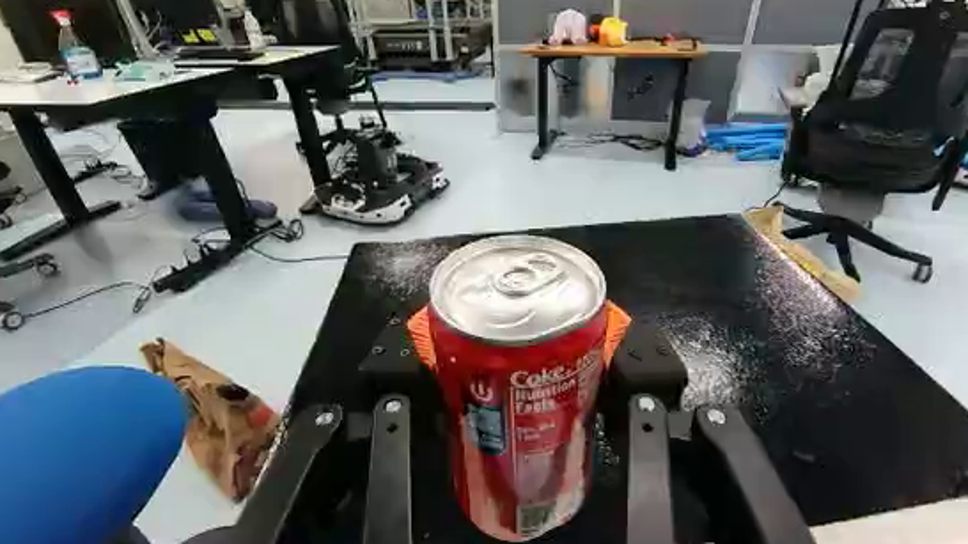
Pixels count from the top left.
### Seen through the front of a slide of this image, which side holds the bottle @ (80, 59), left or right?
left

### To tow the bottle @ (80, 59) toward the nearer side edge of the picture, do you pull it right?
no

